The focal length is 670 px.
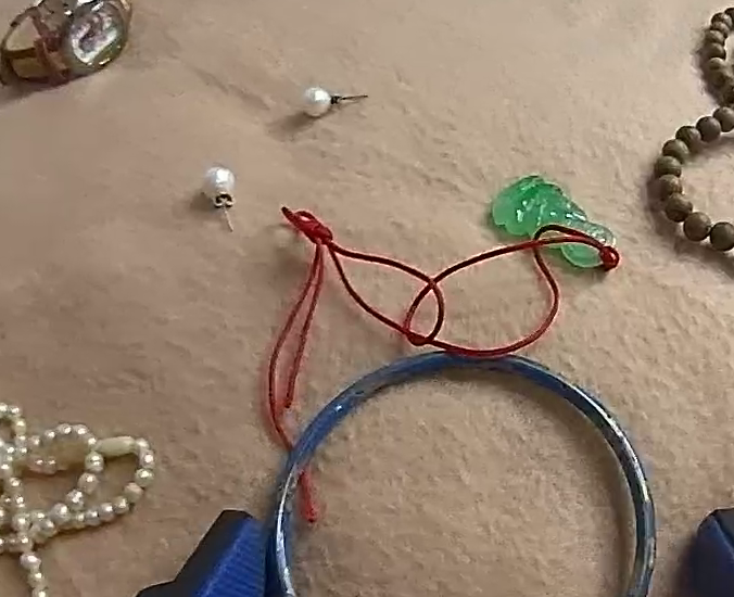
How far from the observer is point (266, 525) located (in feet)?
0.40

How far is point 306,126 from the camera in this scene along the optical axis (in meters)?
0.19

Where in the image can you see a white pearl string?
[39,498]

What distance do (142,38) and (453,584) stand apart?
224mm

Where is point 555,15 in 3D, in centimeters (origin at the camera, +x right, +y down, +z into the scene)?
(5.9, -9.4, 20.1)

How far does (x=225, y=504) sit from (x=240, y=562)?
0.081 feet

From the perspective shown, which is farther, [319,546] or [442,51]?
[442,51]

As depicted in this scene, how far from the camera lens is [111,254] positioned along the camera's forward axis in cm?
17.3

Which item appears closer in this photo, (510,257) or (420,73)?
(510,257)

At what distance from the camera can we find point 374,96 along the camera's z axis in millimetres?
189

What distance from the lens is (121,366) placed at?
0.15 meters

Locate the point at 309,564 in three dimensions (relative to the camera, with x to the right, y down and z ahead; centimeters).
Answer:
(-1.2, 4.9, 11.7)

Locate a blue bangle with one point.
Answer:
(636, 487)

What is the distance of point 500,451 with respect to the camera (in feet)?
0.40

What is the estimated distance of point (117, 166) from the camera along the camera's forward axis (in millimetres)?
194

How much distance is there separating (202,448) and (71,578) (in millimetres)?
42

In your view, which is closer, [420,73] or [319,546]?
[319,546]

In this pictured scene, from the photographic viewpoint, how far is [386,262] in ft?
0.50

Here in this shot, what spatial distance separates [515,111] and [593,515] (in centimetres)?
11.1
